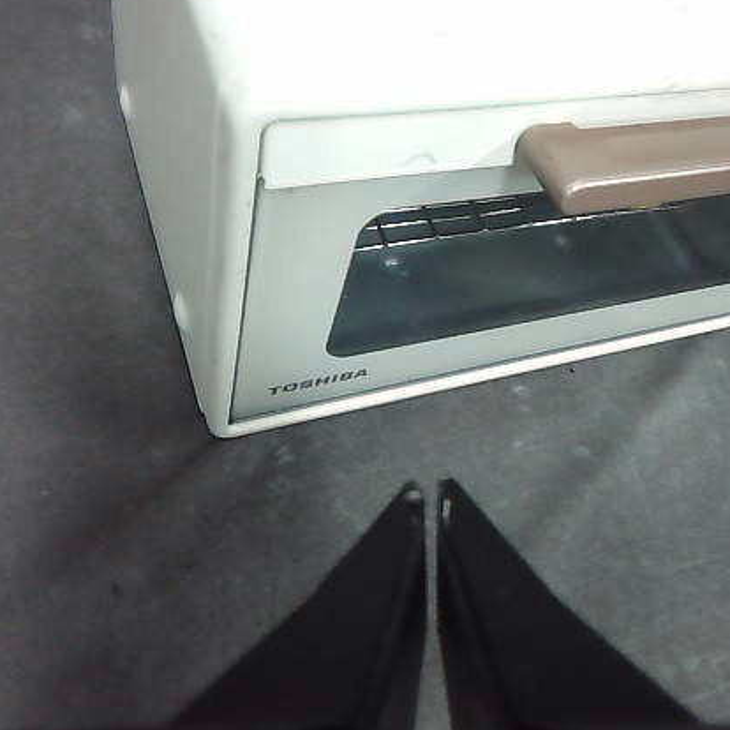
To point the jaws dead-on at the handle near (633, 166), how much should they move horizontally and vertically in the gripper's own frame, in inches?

It's 2.2 inches to the right and 1.3 inches up in the gripper's frame.

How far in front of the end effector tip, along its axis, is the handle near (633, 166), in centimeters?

Roughly 10.8 centimeters ahead of the tips.

